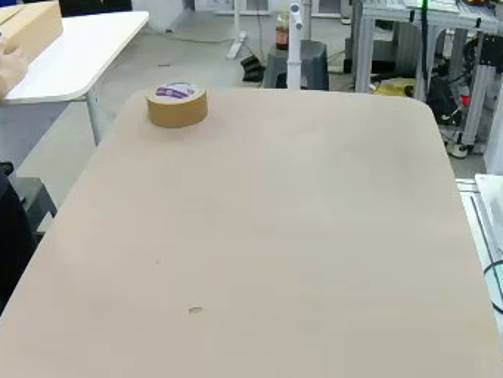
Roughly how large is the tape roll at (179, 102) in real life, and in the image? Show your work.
True size ≈ 10.7 cm
Edges: (147, 108), (207, 102)
Size in the image = √((207 − 147)² + (108 − 102)²) = 60 px
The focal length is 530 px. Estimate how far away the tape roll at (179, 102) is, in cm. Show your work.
Distance from the camera = focal length × true size / size in the image = 530 × 10.7 / 60 = 94.5 cm
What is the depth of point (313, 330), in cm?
58.8
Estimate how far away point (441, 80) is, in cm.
271.1
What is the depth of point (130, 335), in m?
0.580
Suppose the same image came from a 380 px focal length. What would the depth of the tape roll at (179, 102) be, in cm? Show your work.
Distance from the camera = focal length × true size / size in the image = 380 × 10.7 / 60 = 67.8 cm
